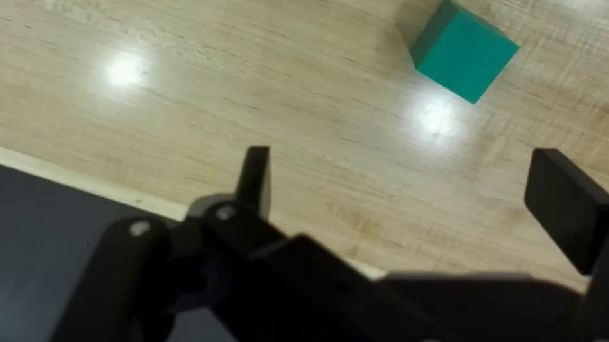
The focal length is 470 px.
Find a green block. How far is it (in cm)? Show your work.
Location: (466, 54)
Edge pixels: (440, 84), (482, 20)
Size in the image = √((482 − 440)² + (84 − 20)²) = 77 px
Actual size ≈ 4.5 cm
Depth = focal length × actual size ÷ size in the image = 470 × 4.5 ÷ 77 = 27.5 cm
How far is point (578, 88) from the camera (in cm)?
33.8
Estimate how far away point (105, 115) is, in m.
0.366
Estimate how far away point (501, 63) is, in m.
0.283
